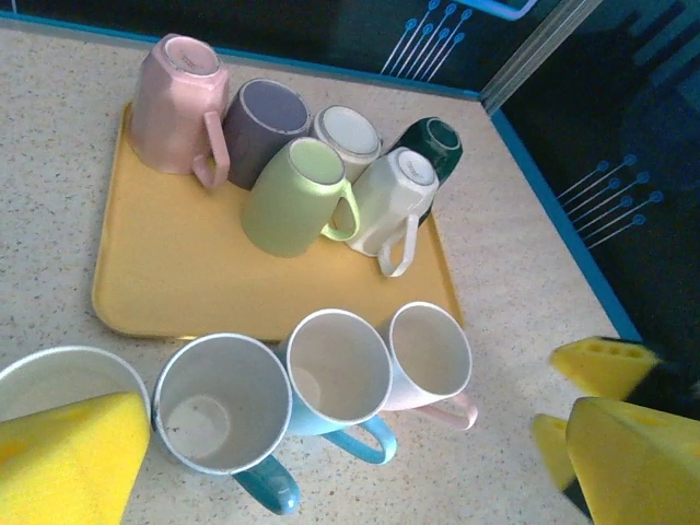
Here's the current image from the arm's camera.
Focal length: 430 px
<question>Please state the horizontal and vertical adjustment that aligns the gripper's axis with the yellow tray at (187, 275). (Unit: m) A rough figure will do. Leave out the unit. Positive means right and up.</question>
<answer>(-0.15, -0.11)</answer>
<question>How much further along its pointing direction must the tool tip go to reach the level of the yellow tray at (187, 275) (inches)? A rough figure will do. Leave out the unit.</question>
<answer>10</answer>
